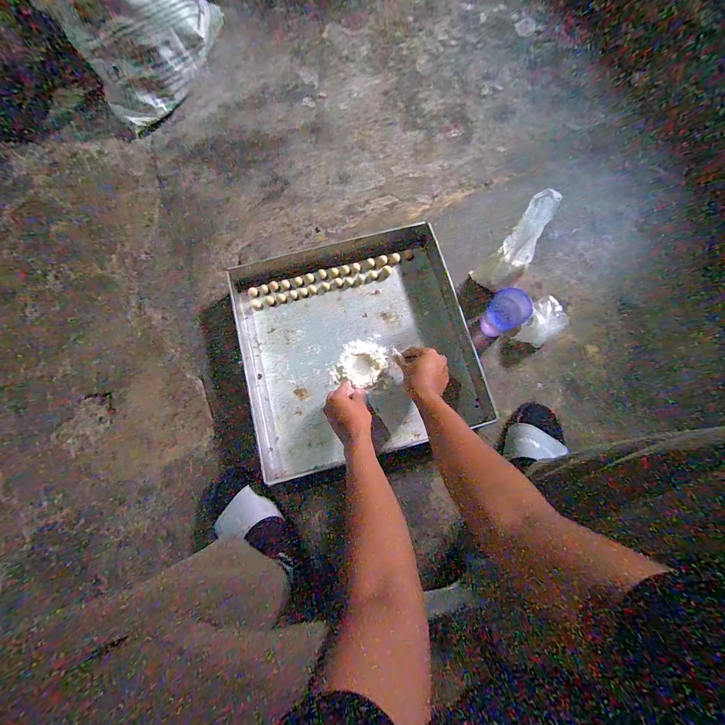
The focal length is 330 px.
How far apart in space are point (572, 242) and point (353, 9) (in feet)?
3.03

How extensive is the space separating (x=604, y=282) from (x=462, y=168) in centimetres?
43.0

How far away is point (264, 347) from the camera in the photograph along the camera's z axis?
0.72 m

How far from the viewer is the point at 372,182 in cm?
81.1

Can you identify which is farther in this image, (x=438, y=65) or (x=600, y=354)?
(x=438, y=65)

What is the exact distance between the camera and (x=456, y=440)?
49.2cm

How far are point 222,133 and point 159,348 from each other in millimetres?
578

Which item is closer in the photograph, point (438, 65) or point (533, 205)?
point (533, 205)

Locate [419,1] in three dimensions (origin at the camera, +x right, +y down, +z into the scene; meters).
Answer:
(0.165, -1.050, 0.967)

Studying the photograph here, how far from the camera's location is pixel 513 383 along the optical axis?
69.2cm

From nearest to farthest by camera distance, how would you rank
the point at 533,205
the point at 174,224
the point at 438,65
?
the point at 533,205 < the point at 174,224 < the point at 438,65

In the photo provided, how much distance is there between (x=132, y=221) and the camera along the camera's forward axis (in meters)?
0.80

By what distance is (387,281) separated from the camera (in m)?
0.74

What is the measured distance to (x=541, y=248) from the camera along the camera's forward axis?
0.74 meters

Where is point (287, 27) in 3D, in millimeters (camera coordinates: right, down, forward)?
(-215, -958, 951)

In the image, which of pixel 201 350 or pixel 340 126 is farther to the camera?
pixel 340 126

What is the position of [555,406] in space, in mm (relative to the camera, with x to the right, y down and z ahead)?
(394, 89, 679)

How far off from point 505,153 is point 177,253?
83.2 cm

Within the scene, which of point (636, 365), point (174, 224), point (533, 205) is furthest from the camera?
point (174, 224)

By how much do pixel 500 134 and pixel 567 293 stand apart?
0.45m

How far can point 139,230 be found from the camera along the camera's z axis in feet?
2.61

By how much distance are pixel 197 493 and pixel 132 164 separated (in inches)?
32.03

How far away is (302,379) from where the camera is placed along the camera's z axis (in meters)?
0.71
